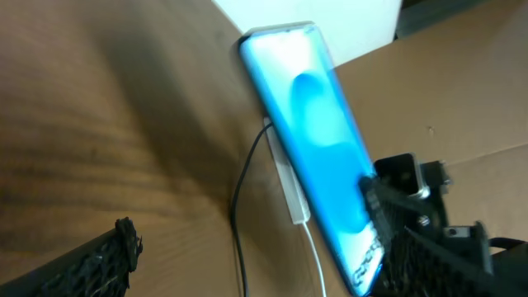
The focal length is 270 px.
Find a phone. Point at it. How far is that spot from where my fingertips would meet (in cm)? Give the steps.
Where the fingertips would meet: at (263, 243), depth ~ 9.5 cm
Phone: at (285, 57), depth ~ 14.3 cm
Ahead = object depth - fingertip depth = 14.3 - 9.5 = 4.8 cm
Right of the fingertips ~ 1.1 cm
Down from the fingertips ~ -8.2 cm
Straight-line distance = sqrt(ahead**2 + right**2 + down**2) = sqrt(4.8**2 + 1.1**2 + (-8.2)**2) = 9.6 cm
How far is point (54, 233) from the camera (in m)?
0.13
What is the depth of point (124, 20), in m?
0.23
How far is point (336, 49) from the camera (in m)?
0.76
